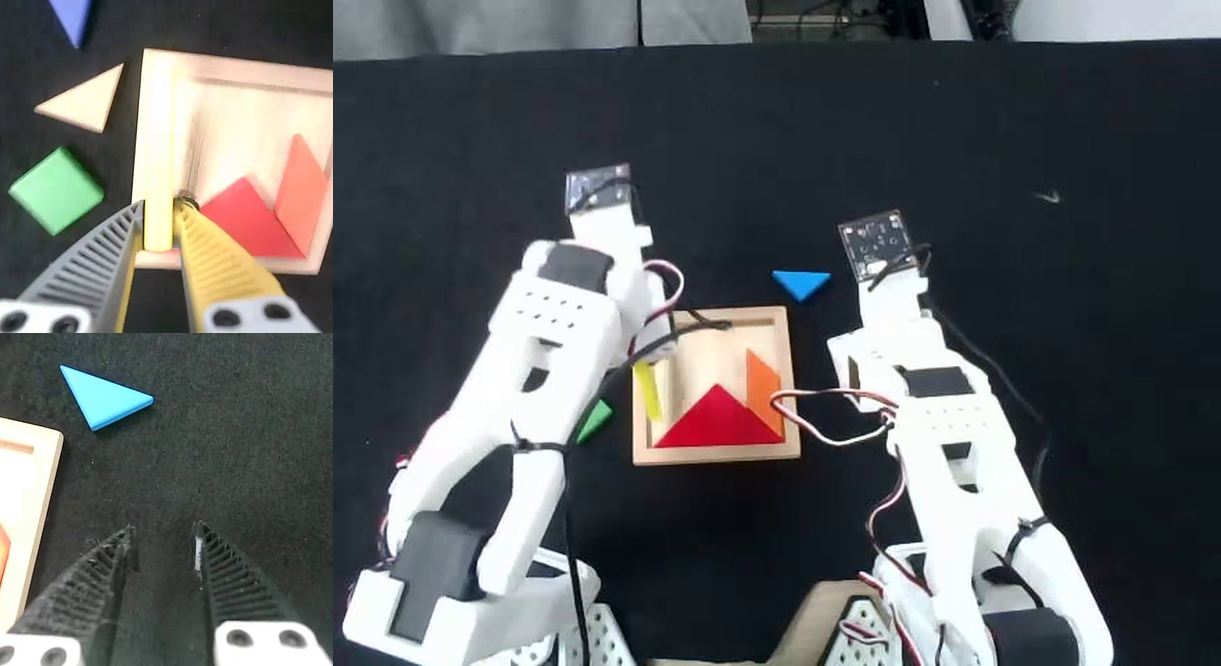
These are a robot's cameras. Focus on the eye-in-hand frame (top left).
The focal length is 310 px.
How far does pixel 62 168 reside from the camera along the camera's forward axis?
0.17 metres

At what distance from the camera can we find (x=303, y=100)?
0.17m

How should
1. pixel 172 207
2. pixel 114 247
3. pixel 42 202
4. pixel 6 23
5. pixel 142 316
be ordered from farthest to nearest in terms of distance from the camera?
pixel 142 316, pixel 42 202, pixel 6 23, pixel 172 207, pixel 114 247

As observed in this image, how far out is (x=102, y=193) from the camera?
177 millimetres

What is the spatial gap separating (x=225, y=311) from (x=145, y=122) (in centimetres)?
11.0

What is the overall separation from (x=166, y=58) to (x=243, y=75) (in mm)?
40

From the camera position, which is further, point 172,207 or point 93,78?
point 93,78

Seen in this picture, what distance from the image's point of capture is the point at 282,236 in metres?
0.19

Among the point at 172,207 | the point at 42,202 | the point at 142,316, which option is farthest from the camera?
the point at 142,316

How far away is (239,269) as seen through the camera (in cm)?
9.2

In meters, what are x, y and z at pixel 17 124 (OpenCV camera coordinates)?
(-0.077, -0.022, 0.164)

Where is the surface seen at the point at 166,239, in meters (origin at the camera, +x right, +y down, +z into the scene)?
(0.000, 0.027, 0.118)

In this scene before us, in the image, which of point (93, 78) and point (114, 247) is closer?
point (114, 247)

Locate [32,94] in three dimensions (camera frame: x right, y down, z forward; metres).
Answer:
(-0.068, -0.036, 0.160)

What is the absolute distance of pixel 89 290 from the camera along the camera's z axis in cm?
8.3

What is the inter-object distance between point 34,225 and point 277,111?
150 mm

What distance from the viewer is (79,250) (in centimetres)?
9.7

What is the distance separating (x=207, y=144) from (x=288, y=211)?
6.3 centimetres

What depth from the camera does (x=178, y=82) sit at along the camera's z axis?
161 millimetres

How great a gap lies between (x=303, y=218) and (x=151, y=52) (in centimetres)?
12.7

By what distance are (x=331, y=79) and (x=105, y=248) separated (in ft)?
0.46

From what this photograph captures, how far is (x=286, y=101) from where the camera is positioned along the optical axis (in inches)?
6.53

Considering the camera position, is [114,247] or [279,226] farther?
[279,226]
